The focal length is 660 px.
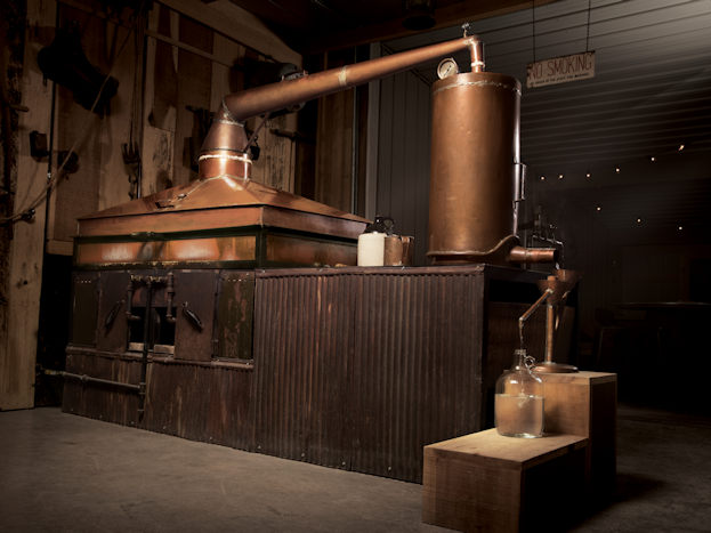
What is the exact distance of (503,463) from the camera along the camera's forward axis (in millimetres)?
2200

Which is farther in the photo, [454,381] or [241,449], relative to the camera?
[241,449]

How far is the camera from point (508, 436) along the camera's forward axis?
2.60 metres

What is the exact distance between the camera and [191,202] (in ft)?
13.2

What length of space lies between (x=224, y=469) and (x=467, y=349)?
1273mm

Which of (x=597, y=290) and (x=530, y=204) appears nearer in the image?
(x=530, y=204)

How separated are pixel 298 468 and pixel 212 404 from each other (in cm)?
77

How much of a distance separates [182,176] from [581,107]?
6.45 metres

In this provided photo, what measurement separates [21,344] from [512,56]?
5847 mm

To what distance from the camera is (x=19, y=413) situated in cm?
444

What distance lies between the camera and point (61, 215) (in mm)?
4838

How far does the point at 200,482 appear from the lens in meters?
2.86

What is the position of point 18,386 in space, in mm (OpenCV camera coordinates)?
(-2342, 833, 4588)

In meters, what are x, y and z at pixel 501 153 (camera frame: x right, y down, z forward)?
(0.71, -0.55, 3.22)

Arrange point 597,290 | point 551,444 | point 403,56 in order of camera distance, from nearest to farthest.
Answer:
point 551,444, point 403,56, point 597,290

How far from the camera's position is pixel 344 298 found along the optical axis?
326cm

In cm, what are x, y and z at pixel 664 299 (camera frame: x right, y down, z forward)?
(913, 98, 1952)

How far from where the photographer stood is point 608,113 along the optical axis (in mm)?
9854

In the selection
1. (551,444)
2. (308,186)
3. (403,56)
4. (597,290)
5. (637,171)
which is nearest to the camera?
(551,444)

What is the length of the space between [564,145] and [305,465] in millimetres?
9828

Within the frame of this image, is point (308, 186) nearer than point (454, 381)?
No

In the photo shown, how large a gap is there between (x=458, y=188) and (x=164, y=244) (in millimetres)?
1916

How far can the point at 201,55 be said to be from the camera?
5.83 metres
